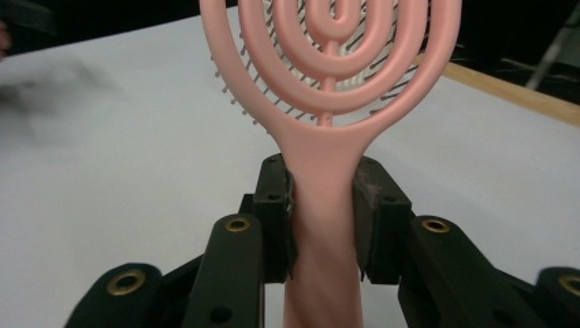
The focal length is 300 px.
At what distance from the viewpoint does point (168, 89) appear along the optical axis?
35.5 cm

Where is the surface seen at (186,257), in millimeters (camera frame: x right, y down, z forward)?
(-68, 62, 196)

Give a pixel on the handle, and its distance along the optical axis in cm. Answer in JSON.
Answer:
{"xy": [322, 205], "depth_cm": 7.9}

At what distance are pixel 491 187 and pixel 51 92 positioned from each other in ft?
1.549

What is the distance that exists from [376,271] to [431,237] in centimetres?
1.8

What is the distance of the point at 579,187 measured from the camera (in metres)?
0.244

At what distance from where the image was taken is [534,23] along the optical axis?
137.3 centimetres

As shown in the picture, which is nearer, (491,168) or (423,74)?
(423,74)

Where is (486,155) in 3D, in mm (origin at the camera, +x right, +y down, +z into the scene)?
(182, -8, 273)

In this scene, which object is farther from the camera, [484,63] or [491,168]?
[484,63]

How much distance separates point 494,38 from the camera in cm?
150.8

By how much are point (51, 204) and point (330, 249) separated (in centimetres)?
24.3

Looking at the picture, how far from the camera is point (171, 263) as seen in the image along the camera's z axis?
192 millimetres

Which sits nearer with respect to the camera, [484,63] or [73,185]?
[73,185]

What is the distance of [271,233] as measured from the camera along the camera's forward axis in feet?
0.226

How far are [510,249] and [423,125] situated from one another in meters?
0.145

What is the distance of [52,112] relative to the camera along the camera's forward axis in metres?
0.318

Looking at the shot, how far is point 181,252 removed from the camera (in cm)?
19.8
